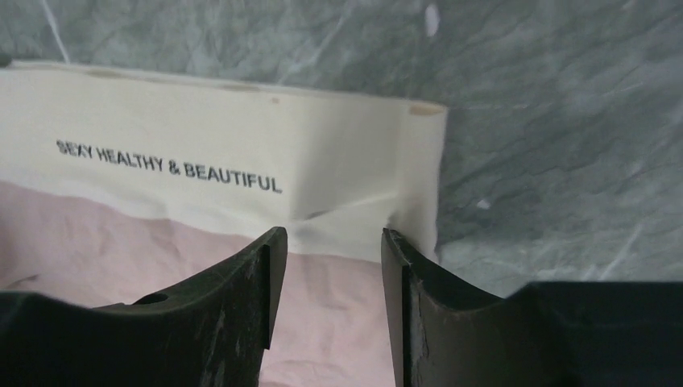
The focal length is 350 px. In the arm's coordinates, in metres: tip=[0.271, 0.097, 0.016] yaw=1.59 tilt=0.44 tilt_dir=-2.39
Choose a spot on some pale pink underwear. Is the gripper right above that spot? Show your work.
Pale pink underwear: pixel (96, 257)
Spot straight below the gripper: (340, 224)
Error right in the picture ≈ -0.171 m
Error up in the picture ≈ -0.063 m
Picture right, in the arm's axes = (cos(yaw), sin(yaw)) = (cos(1.59), sin(1.59)) = (-0.019, 1.000)
Picture up, in the arm's axes = (-sin(yaw), cos(yaw)) = (-1.000, -0.019)
Move = error right * picture right + error up * picture up = -0.171 * (-0.019, 1.000) + (-0.063) * (-1.000, -0.019) = (0.066, -0.170) m
New position = tip + move = (0.271, 0.097) + (0.066, -0.170) = (0.337, -0.073) m
Length of the move = sqrt(0.066^2 + (-0.170)^2) = 0.182 m
Lined up (within 0.02 m)? 0.182 >= 0.02, so no
